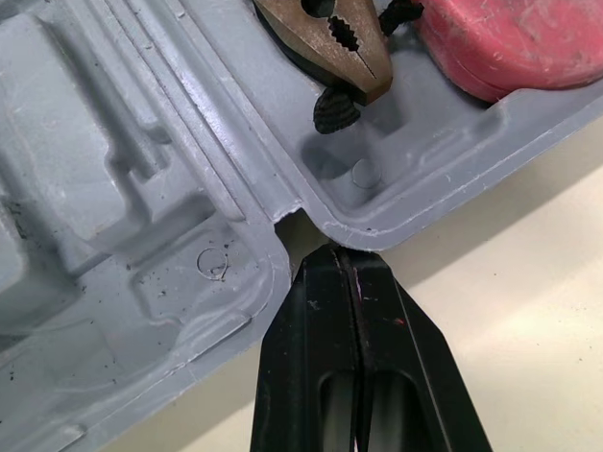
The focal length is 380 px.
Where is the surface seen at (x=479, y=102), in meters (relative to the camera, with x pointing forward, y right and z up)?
(0.100, 0.048, 0.033)

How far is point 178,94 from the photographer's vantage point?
8.9 centimetres

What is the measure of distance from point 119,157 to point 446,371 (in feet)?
0.272

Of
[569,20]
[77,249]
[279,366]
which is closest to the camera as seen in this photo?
[279,366]

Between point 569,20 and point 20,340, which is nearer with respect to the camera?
point 569,20

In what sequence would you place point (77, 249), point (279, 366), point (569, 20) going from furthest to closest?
1. point (77, 249)
2. point (569, 20)
3. point (279, 366)

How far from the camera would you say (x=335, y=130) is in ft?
0.302

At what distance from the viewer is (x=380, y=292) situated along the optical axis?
7.3 cm

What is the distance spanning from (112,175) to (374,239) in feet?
0.203

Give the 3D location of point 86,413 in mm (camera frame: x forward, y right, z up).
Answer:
(91, -53, -46)

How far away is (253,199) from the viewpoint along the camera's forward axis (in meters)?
0.084

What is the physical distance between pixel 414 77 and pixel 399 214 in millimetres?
43

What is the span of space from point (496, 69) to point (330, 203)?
0.162ft

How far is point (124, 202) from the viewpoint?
86 millimetres

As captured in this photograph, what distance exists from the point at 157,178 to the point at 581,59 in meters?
0.100

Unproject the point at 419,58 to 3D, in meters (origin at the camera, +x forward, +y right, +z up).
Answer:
(0.104, 0.033, 0.047)

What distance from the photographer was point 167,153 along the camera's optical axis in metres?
0.094

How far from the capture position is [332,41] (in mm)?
87

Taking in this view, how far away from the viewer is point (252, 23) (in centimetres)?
10.0

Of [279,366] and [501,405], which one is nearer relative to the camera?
[279,366]

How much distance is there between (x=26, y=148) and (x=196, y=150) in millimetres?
43

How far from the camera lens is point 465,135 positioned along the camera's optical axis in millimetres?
95

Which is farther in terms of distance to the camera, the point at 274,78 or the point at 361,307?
the point at 274,78
